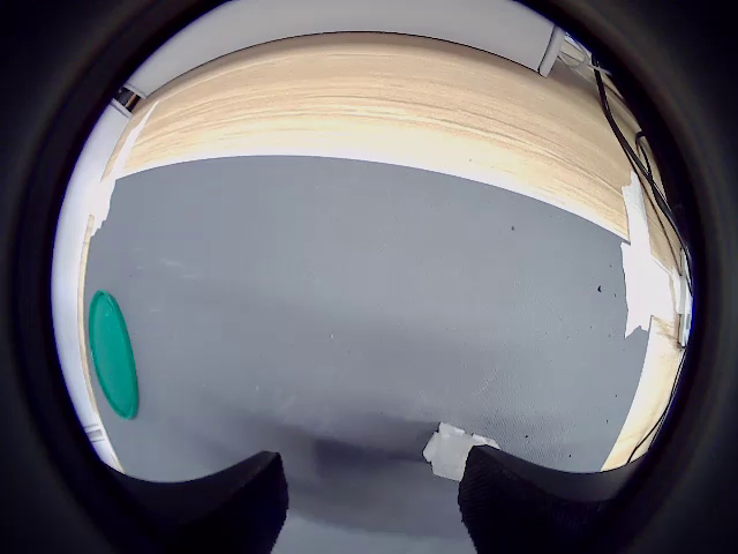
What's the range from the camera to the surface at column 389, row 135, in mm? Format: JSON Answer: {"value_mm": 112}
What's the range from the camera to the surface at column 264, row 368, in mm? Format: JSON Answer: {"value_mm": 110}
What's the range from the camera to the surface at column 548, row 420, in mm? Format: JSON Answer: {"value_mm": 96}
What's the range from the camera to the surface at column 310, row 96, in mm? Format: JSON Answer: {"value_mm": 118}
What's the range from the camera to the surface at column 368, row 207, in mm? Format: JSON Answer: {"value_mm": 111}
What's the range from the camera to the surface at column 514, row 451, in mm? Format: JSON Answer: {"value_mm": 97}
